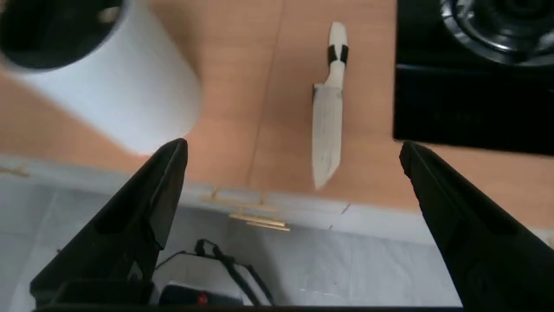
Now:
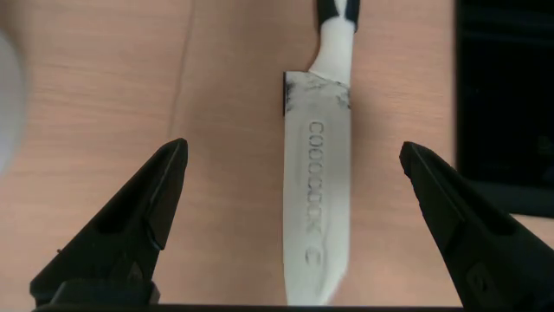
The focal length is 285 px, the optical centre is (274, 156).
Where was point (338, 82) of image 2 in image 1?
[337, 87]
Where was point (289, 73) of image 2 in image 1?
[315, 84]
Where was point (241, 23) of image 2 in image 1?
[292, 64]
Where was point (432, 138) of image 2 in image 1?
[384, 112]
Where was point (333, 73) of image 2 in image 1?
[335, 83]
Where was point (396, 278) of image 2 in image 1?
[364, 172]
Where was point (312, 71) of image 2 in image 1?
[326, 83]
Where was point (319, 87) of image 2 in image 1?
[329, 90]
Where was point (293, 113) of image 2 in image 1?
[317, 101]
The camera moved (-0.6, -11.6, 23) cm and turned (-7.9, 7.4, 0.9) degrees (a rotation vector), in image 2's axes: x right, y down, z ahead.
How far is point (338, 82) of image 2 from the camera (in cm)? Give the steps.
In image 1: (337, 87)
Lens distortion: small
Corrected for the turn = (337, 87) rotated by (7.9, -7.4, -0.9) degrees = (300, 45)
Disparity in x = 300 − 338 = -38 px
Pixels from centre = 300 − 274 = 26 px
Depth = (focal length × move right − pixels from centre × move ahead) ÷ disparity = (285 × (-0.6) − 26 × 23) ÷ (-38) = (-171 − 598) ÷ (-38) = -769 ÷ (-38) = 20.2 cm
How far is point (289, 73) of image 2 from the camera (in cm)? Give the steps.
In image 1: (315, 84)
Lens distortion: small
Corrected for the turn = (315, 84) rotated by (7.9, -7.4, -0.9) degrees = (277, 41)
Disparity in y = 41 − 73 = -32 px
Pixels from centre = 41 − 156 = -115 px
Depth = (focal length × move down − pixels from centre × move ahead) ÷ disparity = (285 × (-11.6) − (-115) × 23) ÷ (-32) = (-3306 − (-2645)) ÷ (-32) = -661 ÷ (-32) = 20.7 cm
